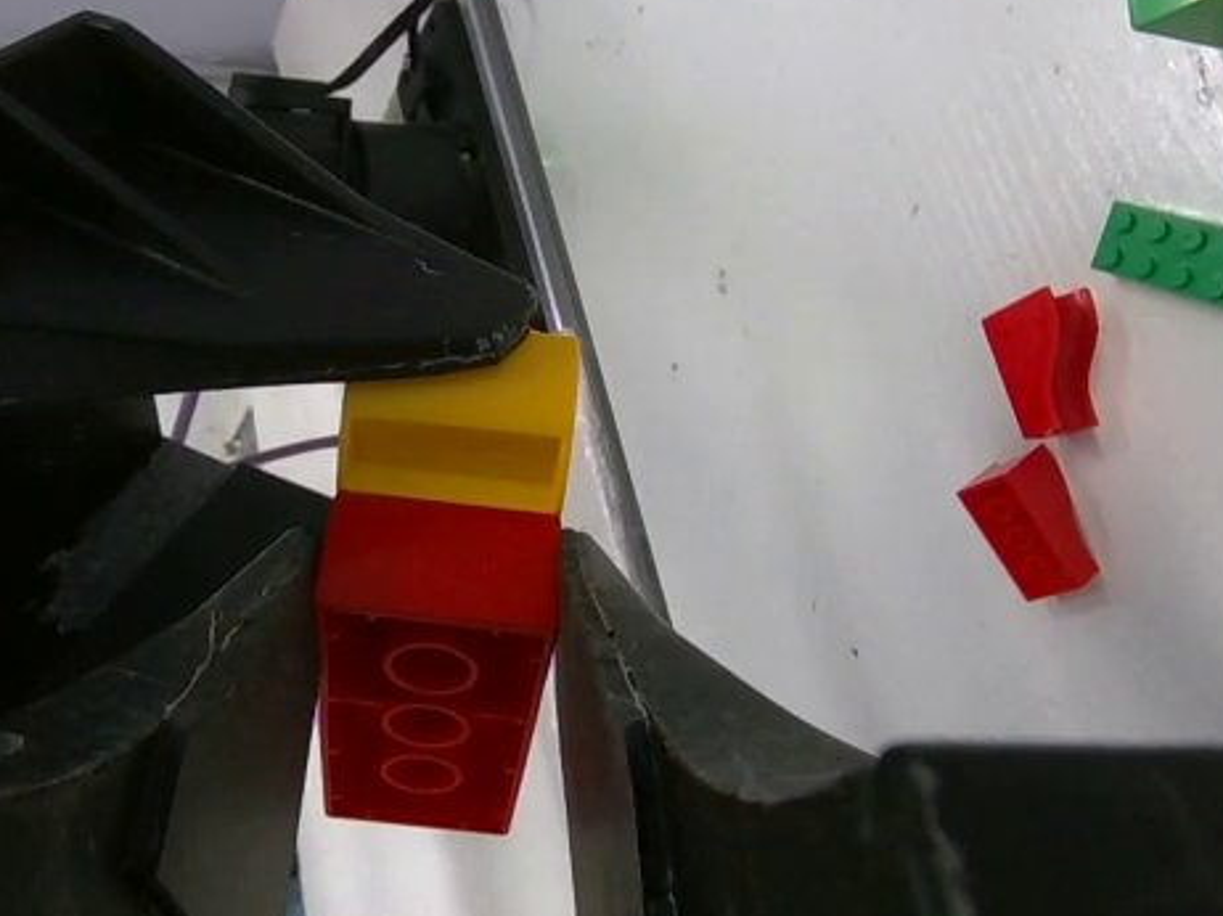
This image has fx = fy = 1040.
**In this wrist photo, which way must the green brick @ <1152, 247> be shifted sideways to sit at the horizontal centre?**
left

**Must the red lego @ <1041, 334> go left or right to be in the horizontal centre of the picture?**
left

